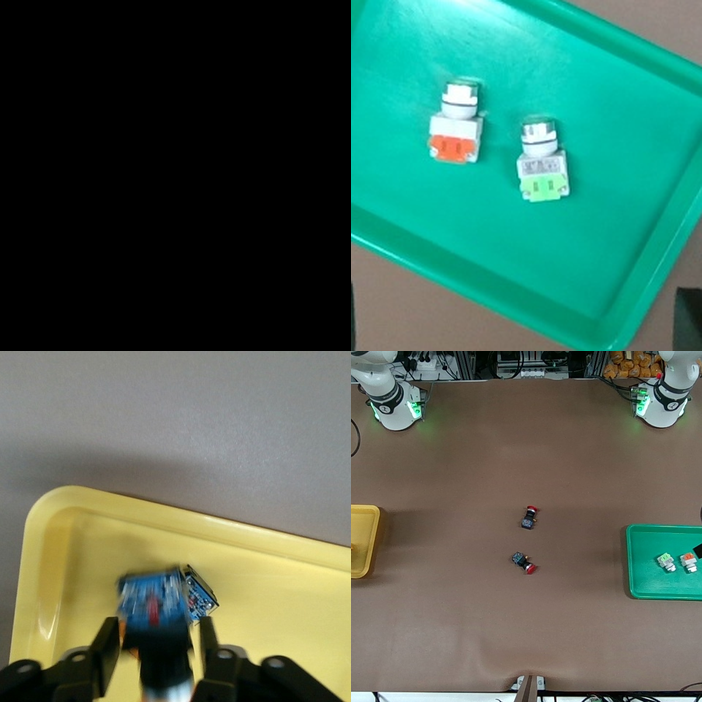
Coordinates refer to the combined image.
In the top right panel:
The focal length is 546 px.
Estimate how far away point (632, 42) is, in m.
0.41
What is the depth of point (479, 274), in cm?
46.4
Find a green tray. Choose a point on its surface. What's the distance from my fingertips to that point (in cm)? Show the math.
Where the fingertips would meet: at (515, 318), depth ~ 16.4 cm
Green tray: at (629, 193), depth ~ 45.4 cm
Forward = object depth - fingertip depth = 45.4 - 16.4 = 29.0 cm
Right of the fingertips ~ 7.7 cm
Down from the fingertips ~ 0.5 cm
Total distance = sqrt(forward**2 + right**2 + down**2) = sqrt(29.0**2 + 7.7**2 + 0.5**2) = 30.0 cm
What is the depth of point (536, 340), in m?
0.48
